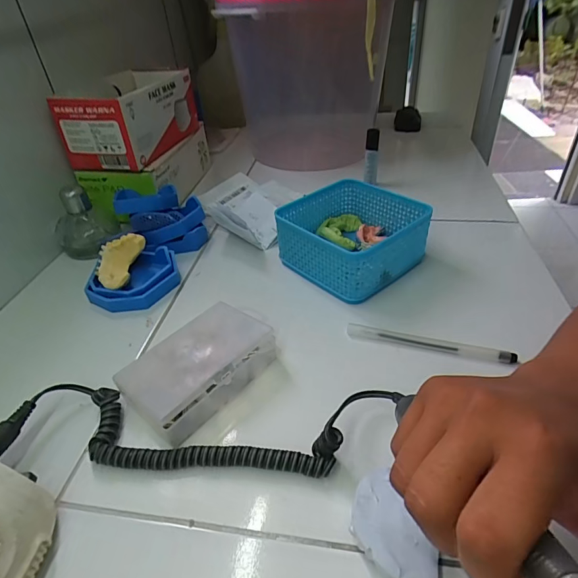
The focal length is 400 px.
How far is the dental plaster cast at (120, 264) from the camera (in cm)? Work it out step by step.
Opposite edges: (132, 233), (105, 288)
Real size ≈ 6.7 cm
Size in the image = sqrt((132 - 105)^2 + (288 - 233)^2) = 61 px
Depth = focal length * real size / size in the image = 400 * 6.7 / 61 = 43.9 cm
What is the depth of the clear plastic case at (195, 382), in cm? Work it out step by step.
Opposite edges: (145, 420), (258, 319)
Real size ≈ 12.6 cm
Size in the image = sqrt((258 - 145)^2 + (420 - 319)^2) = 152 px
Depth = focal length * real size / size in the image = 400 * 12.6 / 152 = 33.2 cm
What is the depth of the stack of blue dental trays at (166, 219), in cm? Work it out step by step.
Opposite edges: (117, 214), (205, 214)
Real size ≈ 11.3 cm
Size in the image = 205 - 117 = 88 px
Depth = focal length * real size / size in the image = 400 * 11.3 / 88 = 51.4 cm
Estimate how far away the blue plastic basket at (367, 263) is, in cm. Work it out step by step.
Opposite edges: (275, 216), (432, 216)
Real size ≈ 17.8 cm
Size in the image = 432 - 275 = 157 px
Depth = focal length * real size / size in the image = 400 * 17.8 / 157 = 45.4 cm
